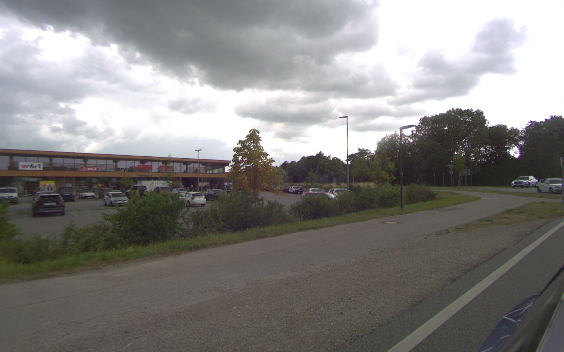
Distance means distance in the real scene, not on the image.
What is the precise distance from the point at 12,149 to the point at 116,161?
1730 centimetres

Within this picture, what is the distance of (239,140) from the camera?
48.4ft

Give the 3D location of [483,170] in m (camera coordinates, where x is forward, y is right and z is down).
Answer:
(61.42, 43.25, -0.38)

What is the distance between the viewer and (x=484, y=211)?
501 inches

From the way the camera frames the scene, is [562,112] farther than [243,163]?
Yes

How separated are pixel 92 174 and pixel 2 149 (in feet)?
48.8

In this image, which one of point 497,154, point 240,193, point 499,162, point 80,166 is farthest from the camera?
point 497,154

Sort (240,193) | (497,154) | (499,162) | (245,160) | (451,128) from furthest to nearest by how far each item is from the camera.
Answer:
(497,154)
(499,162)
(451,128)
(245,160)
(240,193)

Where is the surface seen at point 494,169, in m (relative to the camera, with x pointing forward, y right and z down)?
(58.88, 43.66, -0.61)

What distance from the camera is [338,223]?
411 inches

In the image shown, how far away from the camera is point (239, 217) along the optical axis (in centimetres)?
1259

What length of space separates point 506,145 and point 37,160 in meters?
97.9

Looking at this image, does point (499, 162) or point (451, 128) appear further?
point (499, 162)

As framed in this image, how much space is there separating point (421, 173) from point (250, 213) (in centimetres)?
6631

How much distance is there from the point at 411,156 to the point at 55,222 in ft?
232

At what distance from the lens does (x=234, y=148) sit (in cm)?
1589

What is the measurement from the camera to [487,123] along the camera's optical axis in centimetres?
6091

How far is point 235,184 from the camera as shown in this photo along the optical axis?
14.4 metres

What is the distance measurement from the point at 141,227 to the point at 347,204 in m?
10.9

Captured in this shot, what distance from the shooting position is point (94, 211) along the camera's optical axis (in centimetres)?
2523

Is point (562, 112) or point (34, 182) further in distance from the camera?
point (562, 112)

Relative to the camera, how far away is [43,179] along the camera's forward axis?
169ft

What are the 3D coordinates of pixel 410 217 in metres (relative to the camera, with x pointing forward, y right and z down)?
(11.79, 5.34, 1.73)
